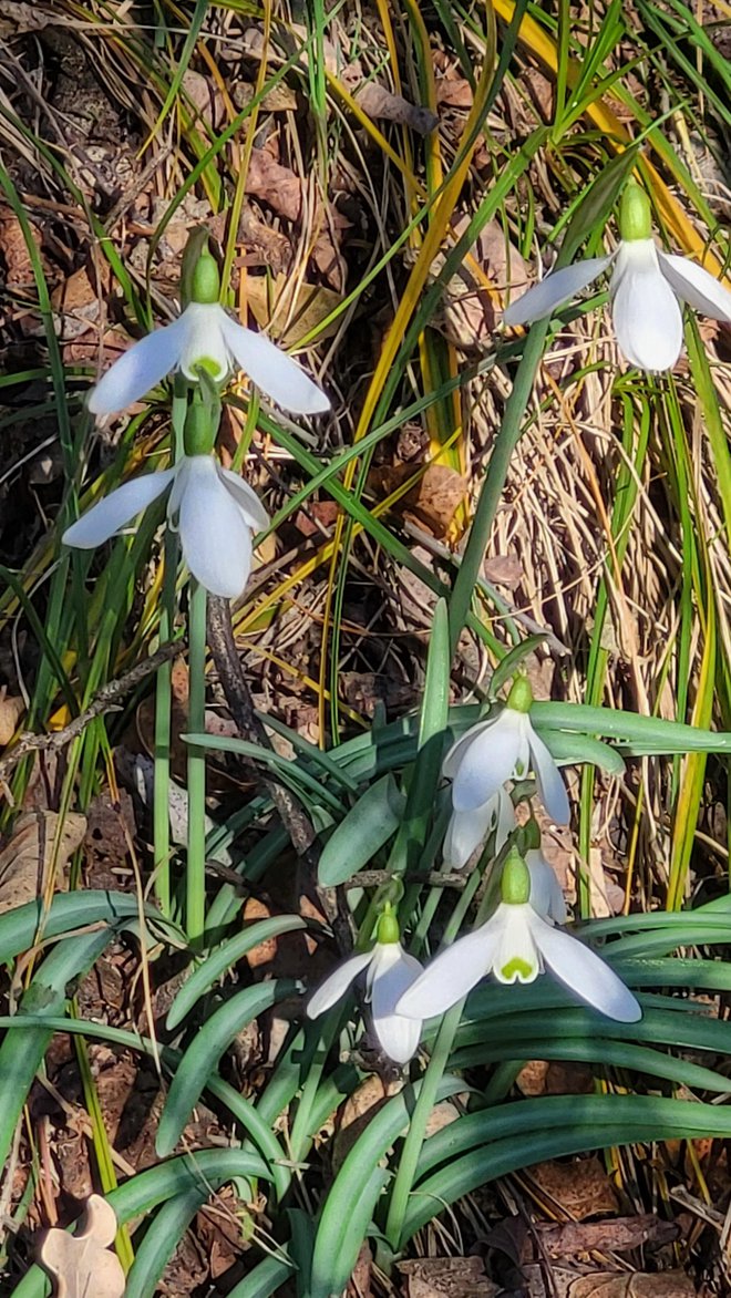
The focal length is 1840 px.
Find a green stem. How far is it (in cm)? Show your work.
Pixel: (196, 770)
Endpoints: (196, 583), (196, 944)
Size in pixels = 944 - 583 = 361 px
Physical size ≈ 6.8 cm
Depth = focal length × physical size / size in pixels = 1840 × 6.8 / 361 = 34.7 cm
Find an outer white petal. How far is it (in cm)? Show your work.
Pixel: (213, 529)
Endpoints: (195, 455), (230, 598)
Size in pixels = √((230 - 195)² + (598 - 455)²) = 147 px
Physical size ≈ 2.4 cm
Depth = focal length × physical size / size in pixels = 1840 × 2.4 / 147 = 30.0 cm
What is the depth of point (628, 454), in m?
0.437
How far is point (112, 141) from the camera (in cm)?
46.7
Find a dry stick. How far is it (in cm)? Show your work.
Pixel: (260, 738)
Endpoints: (208, 603), (346, 950)
Size in pixels = √((346 - 208)² + (950 - 603)²) = 373 px
Physical size ≈ 7.1 cm
Depth = focal length × physical size / size in pixels = 1840 × 7.1 / 373 = 35.0 cm
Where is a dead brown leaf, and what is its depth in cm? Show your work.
Pixel: (605, 1235)
Endpoints: (541, 1242), (678, 1229)
Size in pixels = √((678 - 541)² + (1242 - 1229)²) = 138 px
Physical size ≈ 2.8 cm
Depth = focal length × physical size / size in pixels = 1840 × 2.8 / 138 = 37.3 cm
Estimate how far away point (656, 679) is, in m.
0.431
